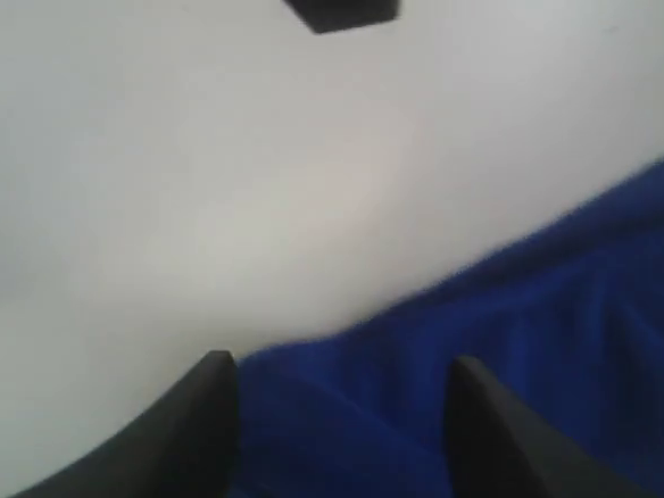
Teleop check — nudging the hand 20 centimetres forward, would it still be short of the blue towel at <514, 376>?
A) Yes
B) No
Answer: B) No
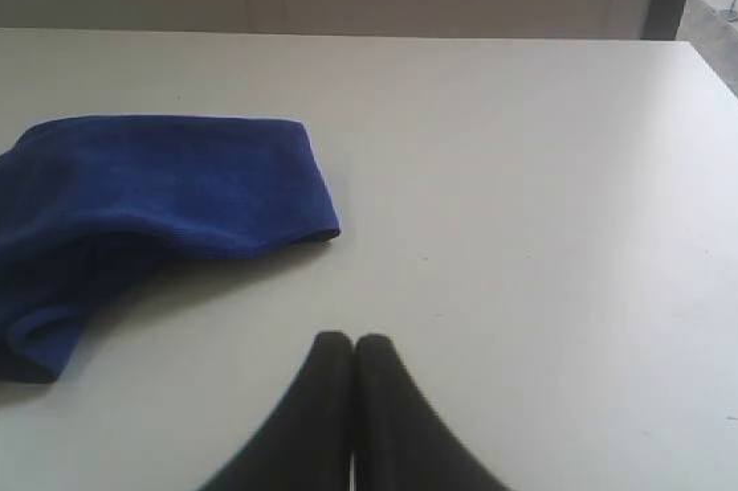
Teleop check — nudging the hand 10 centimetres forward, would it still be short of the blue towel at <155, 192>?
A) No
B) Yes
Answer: B) Yes
